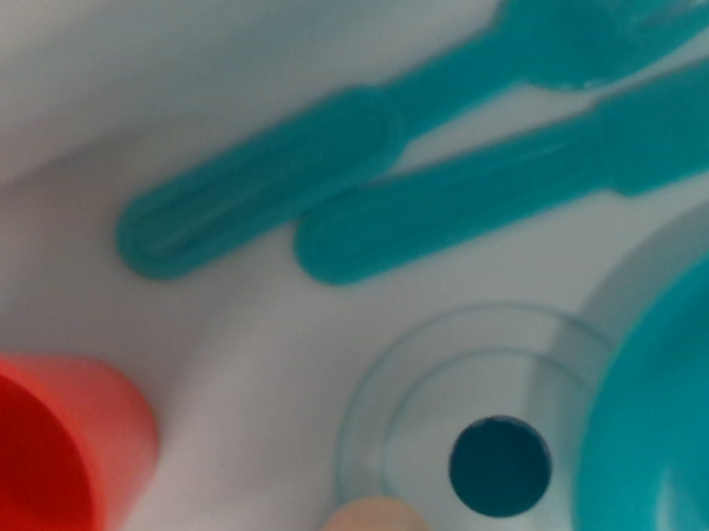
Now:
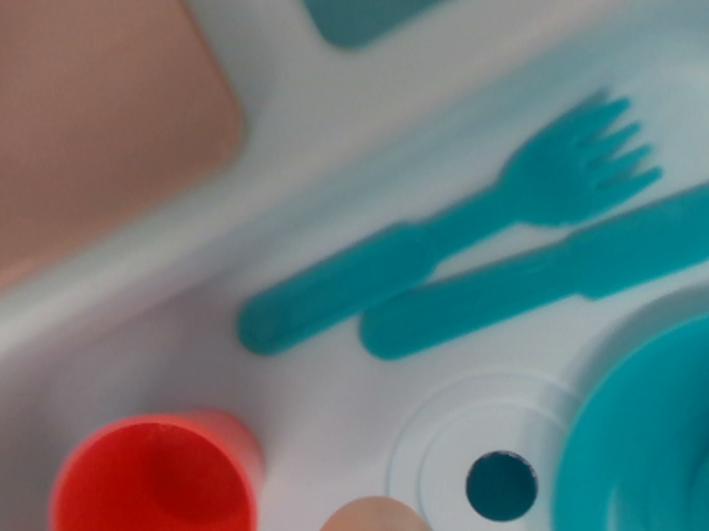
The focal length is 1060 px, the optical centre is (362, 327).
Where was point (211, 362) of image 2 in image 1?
[79, 290]
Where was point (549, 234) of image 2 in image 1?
[568, 99]
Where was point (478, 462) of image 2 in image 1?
[466, 433]
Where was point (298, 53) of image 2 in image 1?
out of view
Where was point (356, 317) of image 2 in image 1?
[290, 223]
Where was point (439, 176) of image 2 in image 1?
[409, 15]
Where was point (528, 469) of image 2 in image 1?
[538, 442]
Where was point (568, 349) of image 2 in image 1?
[596, 268]
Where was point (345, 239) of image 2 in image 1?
[273, 109]
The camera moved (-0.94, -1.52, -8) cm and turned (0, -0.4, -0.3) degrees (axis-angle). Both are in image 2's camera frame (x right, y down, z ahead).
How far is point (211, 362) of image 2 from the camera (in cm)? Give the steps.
Match in image 1: (79, 290)
Lens distortion: small
Corrected for the turn = (79, 290) rotated by (0, 0.4, 0.3) degrees = (87, 289)
Shift in x = 87 − 211 = -124 px
Pixels from centre = 87 − 362 = -275 px
Depth = (focal length × move right − pixels from centre × move ahead) / shift = (1060 × (-0.94) − (-275) × (-8)) / (-124) = (-996.4 − 2200) / (-124) = -3196.4 / (-124) = 25.8 cm
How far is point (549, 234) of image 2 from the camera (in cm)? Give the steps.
Match in image 1: (568, 99)
Lens distortion: small
Corrected for the turn = (568, 99) rotated by (0, 0.4, 0.3) degrees = (577, 100)
Shift in y = 100 − 234 = -134 px
Pixels from centre = 100 − 327 = -227 px
Depth = (focal length × move down − pixels from centre × move ahead) / shift = (1060 × (-1.52) − (-227) × (-8)) / (-134) = (-1611.2 − 1816) / (-134) = -3427.2 / (-134) = 25.6 cm
